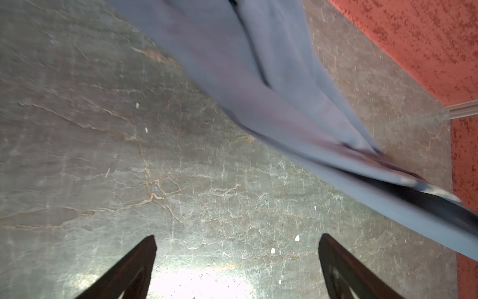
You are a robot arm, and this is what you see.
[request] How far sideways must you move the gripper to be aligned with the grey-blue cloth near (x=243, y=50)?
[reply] right 0.5 inches
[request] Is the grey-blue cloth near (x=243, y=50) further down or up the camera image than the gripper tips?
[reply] up
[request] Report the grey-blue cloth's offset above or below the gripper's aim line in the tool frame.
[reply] up 3.9 inches
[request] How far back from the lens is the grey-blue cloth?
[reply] 10.5 inches
